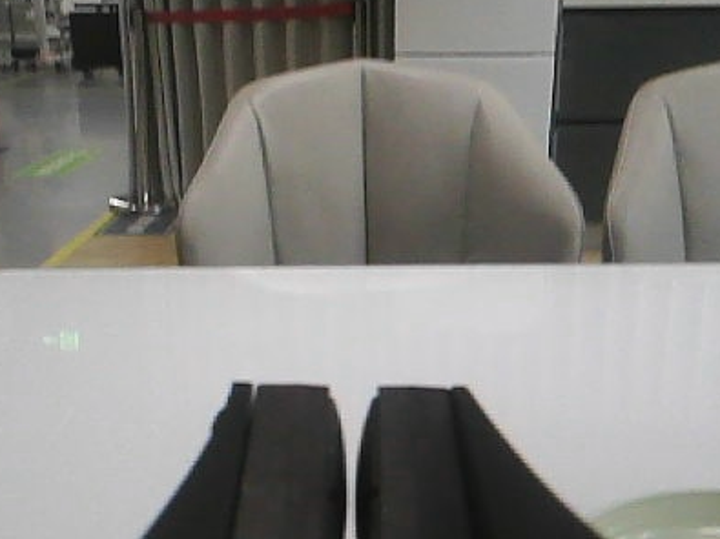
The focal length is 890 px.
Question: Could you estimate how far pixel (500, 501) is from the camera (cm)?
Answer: 8.6 cm

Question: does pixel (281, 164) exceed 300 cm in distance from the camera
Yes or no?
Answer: no

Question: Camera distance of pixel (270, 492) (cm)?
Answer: 9.1 cm

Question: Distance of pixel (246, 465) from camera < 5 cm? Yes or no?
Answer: no

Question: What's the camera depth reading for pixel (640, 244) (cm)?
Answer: 109.7 cm

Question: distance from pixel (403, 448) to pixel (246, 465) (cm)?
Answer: 1.7 cm

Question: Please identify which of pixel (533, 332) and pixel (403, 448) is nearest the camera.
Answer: pixel (403, 448)

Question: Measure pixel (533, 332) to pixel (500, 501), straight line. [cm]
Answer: 65.9 cm

